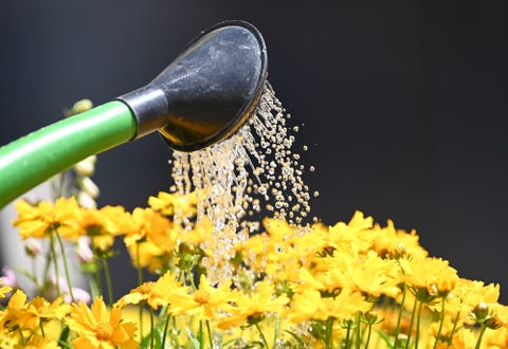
In this image, is the yellow flower seen at (326, 306) over 23 inches away from the camera? Yes or no?
Yes
Which is more close to camera, the metal nozzle seen at (204, 88) or the surface at (194, 230)?
The metal nozzle seen at (204, 88)
Find the distance between the surface at (237, 36) and the camera. I need it in inches. A rough figure will do. Don't use digits.
Forty-two inches
What's the camera's distance to the surface at (39, 218) (inches)? A rough figure will do. Don't use digits.
Forty-six inches
At what distance from the camera does the surface at (90, 219) appear (inches)? A rough figure will do. Don't use digits.
Forty-seven inches
how far between the yellow flower seen at (326, 306) and the metal nozzle seen at (204, 88)
I need it in inches. A rough figure will do. Don't use digits.
Seven inches
